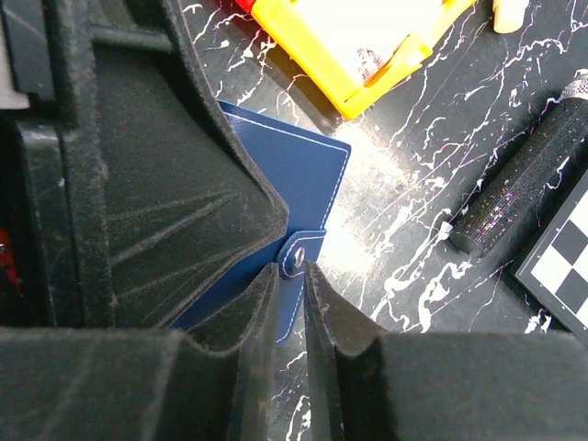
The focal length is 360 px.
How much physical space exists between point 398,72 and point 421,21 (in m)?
0.098

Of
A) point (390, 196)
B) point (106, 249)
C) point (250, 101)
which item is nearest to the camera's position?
point (106, 249)

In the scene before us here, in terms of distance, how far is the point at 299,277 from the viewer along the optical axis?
164 mm

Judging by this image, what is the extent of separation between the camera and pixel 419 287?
0.350m

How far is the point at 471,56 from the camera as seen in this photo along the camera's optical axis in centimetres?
36.3

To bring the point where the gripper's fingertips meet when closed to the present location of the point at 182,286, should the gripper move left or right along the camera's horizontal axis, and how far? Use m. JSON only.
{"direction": "left", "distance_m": 0.029}

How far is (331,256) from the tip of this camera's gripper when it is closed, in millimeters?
186

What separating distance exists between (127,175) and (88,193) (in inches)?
0.88

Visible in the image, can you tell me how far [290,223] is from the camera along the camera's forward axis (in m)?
0.148

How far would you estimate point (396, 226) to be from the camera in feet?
1.132

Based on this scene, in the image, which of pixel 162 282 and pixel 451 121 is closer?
pixel 162 282

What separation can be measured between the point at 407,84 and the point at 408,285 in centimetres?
19.4

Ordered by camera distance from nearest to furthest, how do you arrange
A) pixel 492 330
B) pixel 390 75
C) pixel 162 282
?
pixel 162 282 < pixel 390 75 < pixel 492 330

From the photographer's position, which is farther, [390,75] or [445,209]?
[445,209]

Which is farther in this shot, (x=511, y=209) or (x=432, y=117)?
(x=432, y=117)

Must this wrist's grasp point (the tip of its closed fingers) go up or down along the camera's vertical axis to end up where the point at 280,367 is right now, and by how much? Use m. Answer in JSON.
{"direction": "down", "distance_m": 0.108}

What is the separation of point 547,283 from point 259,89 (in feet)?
1.108

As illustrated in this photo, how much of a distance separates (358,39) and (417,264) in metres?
0.215

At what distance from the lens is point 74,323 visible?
0.210 feet

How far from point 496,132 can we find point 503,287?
0.525 feet

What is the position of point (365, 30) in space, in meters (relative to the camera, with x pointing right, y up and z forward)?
(0.063, 0.172, 0.317)

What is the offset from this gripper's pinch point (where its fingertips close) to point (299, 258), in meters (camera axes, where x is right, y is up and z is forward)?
(0.003, 0.005, 0.005)

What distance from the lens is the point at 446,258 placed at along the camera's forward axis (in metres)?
0.357

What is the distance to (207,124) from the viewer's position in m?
0.085

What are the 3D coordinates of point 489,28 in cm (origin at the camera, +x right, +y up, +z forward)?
(20.1, 20.2, 36.8)

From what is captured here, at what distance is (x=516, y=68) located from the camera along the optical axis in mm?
375

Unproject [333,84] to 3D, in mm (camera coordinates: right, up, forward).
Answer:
(32, 115, 294)
